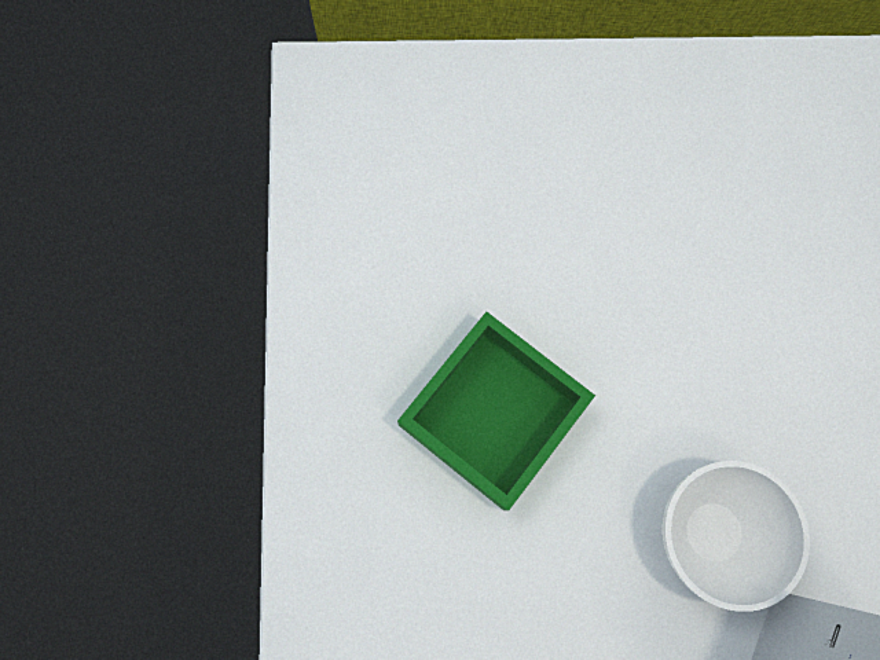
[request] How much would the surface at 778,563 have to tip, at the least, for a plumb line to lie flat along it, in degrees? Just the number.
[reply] 27
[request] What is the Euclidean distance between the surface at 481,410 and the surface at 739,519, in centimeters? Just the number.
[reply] 17.9
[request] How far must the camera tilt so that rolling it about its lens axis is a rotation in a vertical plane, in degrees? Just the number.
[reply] 77
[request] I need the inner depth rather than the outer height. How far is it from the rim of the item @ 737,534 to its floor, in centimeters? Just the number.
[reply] 3.6
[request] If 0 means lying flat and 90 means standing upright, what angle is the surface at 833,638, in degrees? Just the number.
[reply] 90
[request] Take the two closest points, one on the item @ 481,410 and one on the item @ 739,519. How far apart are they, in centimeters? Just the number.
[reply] 7.1
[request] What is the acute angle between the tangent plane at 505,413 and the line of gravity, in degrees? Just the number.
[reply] 90
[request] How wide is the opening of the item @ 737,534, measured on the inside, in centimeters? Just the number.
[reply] 8.0
